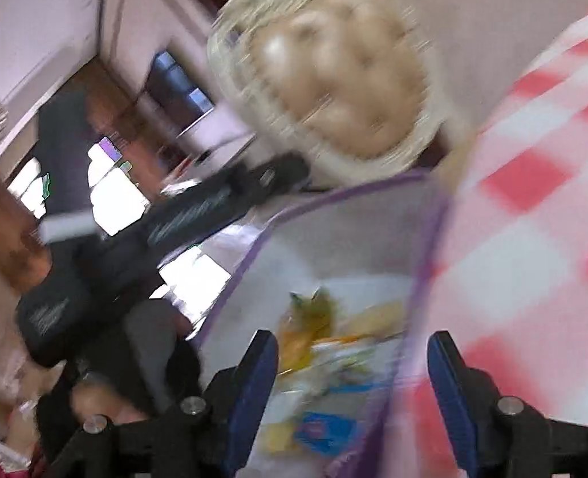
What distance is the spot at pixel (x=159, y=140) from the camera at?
3.60 m
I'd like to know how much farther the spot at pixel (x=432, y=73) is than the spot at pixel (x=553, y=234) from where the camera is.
0.58 m
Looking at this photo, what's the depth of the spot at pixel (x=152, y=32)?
2.26 m
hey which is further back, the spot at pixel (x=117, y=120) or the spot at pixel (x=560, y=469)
the spot at pixel (x=117, y=120)
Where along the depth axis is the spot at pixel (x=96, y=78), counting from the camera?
3.36 m
